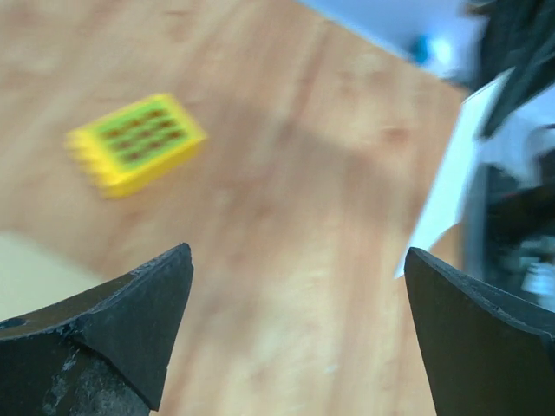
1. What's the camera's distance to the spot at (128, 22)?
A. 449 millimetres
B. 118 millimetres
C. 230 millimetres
A. 449 millimetres
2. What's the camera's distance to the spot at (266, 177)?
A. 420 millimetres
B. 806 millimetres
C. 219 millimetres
A. 420 millimetres
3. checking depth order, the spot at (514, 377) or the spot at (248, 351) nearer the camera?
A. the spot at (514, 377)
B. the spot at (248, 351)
A. the spot at (514, 377)
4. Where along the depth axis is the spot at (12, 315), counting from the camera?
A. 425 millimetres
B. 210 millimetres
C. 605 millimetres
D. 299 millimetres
D. 299 millimetres
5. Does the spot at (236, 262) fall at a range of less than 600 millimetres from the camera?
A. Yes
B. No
A. Yes
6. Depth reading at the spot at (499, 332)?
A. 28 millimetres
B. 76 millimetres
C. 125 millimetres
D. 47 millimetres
B. 76 millimetres
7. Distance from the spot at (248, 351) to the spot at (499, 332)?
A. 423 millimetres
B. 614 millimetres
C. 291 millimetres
C. 291 millimetres
